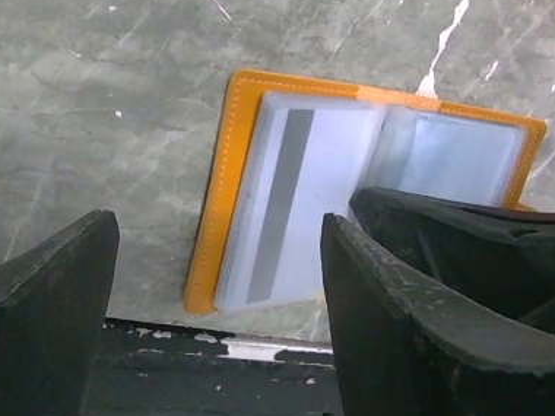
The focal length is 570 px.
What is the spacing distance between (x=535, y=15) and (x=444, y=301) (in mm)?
224

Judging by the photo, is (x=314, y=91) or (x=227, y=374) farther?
(x=227, y=374)

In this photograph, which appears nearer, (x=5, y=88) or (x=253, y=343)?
(x=5, y=88)

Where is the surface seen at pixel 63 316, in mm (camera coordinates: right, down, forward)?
(-39, 20, 104)

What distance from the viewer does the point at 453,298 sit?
95mm

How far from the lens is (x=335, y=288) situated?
127 millimetres

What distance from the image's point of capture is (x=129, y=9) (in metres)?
0.179

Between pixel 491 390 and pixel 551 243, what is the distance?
0.487ft

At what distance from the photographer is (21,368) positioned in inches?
3.36

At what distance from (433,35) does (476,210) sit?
0.256 ft

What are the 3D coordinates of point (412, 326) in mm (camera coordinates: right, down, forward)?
(18, 16, 81)

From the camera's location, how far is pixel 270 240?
0.248m

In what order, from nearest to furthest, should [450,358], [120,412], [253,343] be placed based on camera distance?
[450,358] < [120,412] < [253,343]

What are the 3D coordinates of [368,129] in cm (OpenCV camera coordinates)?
(3.9, -3.4, 24.6)

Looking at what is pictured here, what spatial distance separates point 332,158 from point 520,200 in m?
0.137

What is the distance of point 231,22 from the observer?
19.8cm

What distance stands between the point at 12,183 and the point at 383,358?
14.7cm

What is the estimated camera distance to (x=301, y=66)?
0.220m

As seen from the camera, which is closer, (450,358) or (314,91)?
(450,358)

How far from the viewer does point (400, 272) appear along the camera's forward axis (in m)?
0.105

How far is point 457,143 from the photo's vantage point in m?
0.272

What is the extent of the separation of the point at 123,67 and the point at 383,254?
11.7 cm

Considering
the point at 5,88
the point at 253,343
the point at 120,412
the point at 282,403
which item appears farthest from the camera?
the point at 282,403
